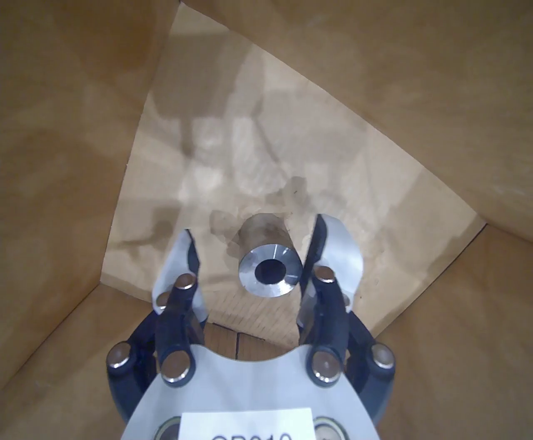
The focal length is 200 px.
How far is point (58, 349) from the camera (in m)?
0.129
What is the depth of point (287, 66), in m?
0.122
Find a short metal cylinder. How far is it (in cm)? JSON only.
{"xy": [270, 271], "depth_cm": 11.5}
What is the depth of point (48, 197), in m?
0.086
